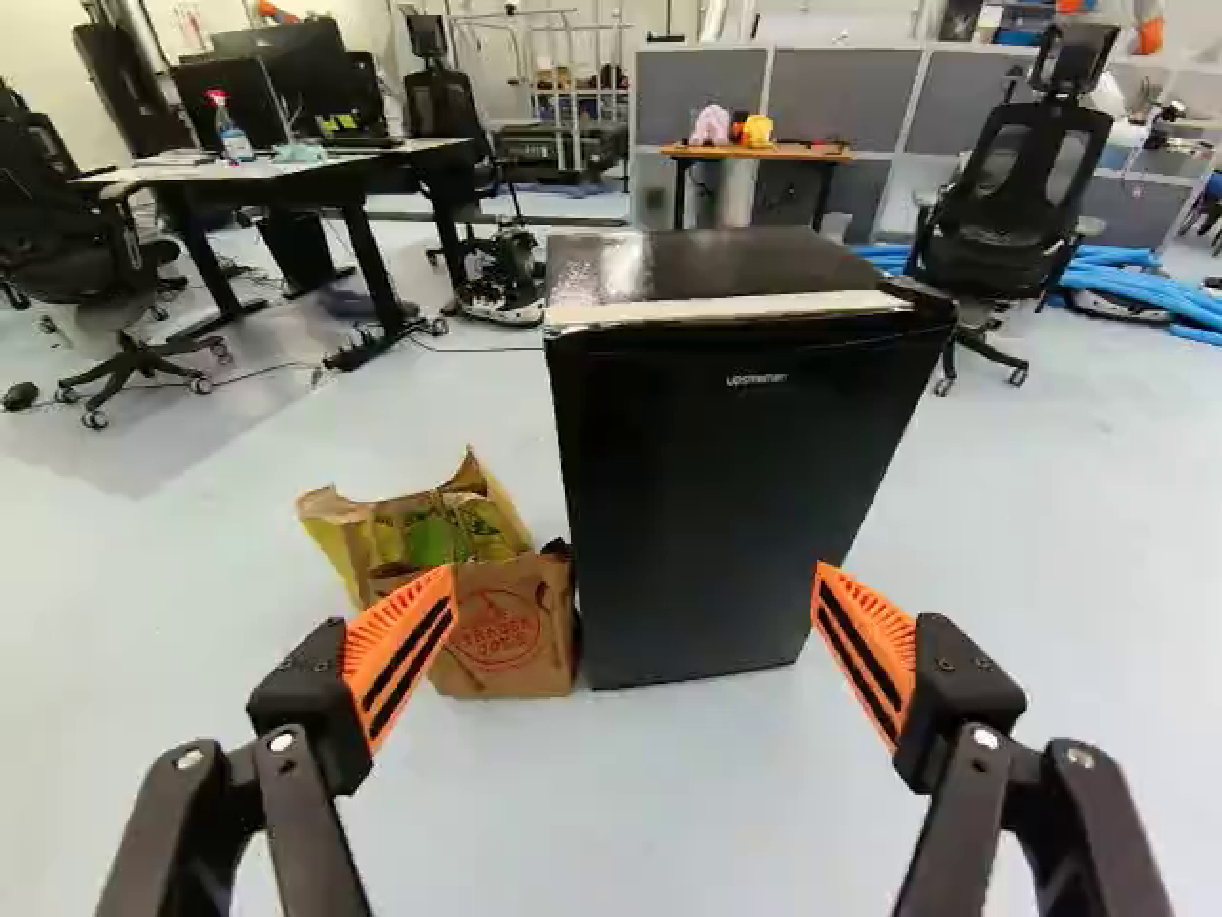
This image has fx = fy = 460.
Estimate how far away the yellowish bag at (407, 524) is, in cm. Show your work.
True span: about 43.8 cm
Opposite edges: (323, 553), (504, 493)
Apparent span = sqrt((504 - 323)^2 + (553 - 493)^2) = 191 px
Distance from the camera = focal length * true span / apparent span = 460 * 43.8 / 191 = 105.5 cm
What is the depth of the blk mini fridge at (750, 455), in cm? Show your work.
True span: about 44.4 cm
Opposite edges: (559, 462), (893, 451)
Apparent span = sqrt((893 - 559)^2 + (462 - 451)^2) = 334 px
Distance from the camera = focal length * true span / apparent span = 460 * 44.4 / 334 = 61.1 cm
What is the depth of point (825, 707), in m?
0.929
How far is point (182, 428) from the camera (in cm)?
171.5
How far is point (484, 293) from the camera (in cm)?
238.9
